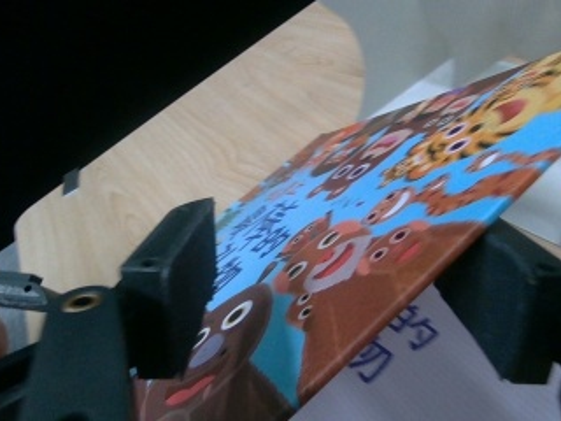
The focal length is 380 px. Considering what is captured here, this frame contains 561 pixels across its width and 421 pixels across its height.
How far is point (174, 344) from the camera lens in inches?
3.01

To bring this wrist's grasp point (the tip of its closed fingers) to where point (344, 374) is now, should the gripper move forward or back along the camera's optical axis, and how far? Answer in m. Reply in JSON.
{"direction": "forward", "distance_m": 0.102}

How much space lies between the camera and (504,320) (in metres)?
0.07

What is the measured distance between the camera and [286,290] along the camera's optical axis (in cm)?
10.4

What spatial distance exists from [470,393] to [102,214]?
0.38 metres

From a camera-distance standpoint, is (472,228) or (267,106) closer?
(472,228)

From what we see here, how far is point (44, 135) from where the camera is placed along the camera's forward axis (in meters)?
0.66

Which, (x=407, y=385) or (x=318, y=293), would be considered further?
(x=407, y=385)

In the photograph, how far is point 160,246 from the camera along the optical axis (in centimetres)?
8.0

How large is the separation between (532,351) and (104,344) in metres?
0.07

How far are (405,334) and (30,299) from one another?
18.7cm

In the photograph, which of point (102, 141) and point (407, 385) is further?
point (102, 141)

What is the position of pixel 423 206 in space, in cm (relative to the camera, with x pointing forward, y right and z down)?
(9.4, 3.6, -0.1)

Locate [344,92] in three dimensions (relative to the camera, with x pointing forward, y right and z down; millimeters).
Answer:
(388, 66, -121)

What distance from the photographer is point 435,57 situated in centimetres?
34.6

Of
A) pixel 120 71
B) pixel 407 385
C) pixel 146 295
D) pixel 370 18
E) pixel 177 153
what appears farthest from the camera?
pixel 120 71

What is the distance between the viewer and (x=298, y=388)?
0.07 m

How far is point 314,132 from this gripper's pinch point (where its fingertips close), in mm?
266

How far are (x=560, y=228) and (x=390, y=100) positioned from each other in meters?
0.18

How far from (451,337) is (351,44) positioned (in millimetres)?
354

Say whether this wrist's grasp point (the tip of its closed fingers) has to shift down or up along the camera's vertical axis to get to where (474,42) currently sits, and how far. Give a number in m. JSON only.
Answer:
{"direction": "up", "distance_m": 0.130}

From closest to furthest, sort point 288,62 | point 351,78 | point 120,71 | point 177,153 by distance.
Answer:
point 351,78, point 177,153, point 288,62, point 120,71

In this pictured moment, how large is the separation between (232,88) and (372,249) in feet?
1.41

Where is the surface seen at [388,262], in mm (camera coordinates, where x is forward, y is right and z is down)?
(83, 24, 11)

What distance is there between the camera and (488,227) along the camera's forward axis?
0.261 ft

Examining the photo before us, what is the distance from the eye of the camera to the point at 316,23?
51.2cm

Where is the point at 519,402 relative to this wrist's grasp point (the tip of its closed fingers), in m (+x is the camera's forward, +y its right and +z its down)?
(0.066, 0.103, 0.086)
